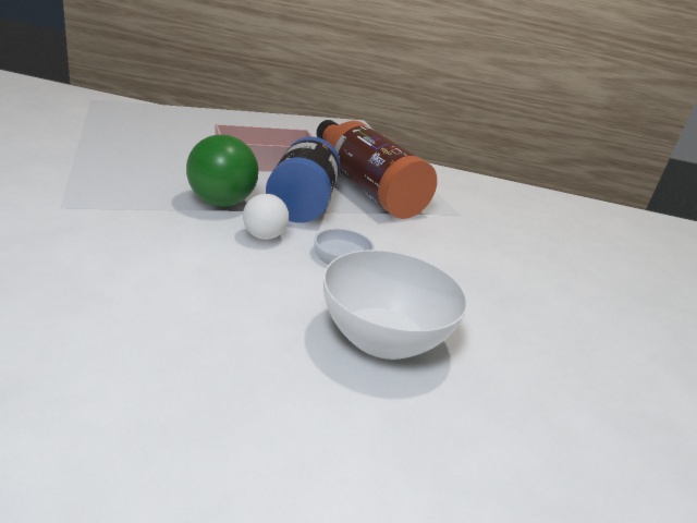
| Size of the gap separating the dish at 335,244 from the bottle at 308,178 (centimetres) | 2.5 |
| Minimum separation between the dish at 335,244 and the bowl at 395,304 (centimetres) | 4.2 |
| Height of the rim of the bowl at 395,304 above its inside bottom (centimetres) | 3.8 |
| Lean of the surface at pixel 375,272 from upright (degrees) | 24 |
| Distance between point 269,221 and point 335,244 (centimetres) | 6.6 |
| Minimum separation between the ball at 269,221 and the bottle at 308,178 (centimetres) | 1.9 |
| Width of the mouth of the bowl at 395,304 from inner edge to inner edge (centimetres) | 9.7 |
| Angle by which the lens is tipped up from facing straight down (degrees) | 61 |
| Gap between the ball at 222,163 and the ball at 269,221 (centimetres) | 2.2 |
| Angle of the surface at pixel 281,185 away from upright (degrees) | 0 |
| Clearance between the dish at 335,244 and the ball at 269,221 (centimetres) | 2.6 |
